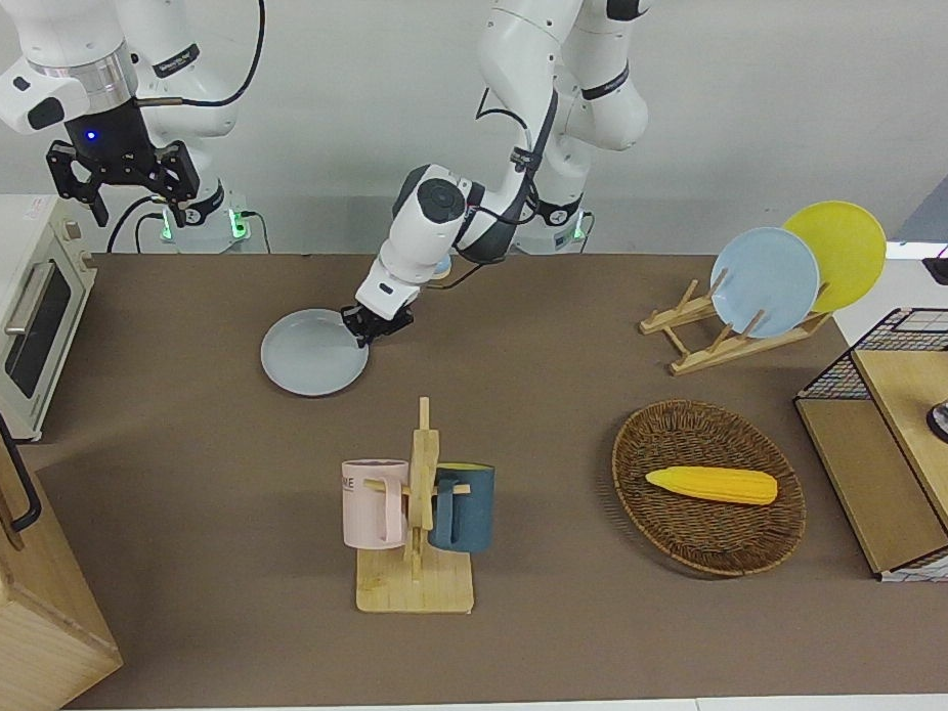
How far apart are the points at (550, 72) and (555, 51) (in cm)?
2.5
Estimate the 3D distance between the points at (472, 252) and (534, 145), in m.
0.17
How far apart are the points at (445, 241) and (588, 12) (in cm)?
47.0
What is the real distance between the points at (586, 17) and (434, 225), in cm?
47.3
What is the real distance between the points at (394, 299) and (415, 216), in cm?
13.3
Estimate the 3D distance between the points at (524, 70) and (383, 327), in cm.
44.1
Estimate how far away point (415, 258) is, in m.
0.88
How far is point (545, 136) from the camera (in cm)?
88.0
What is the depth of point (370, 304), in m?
0.91
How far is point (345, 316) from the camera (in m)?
1.02
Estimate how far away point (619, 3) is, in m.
0.85
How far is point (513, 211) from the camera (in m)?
0.91
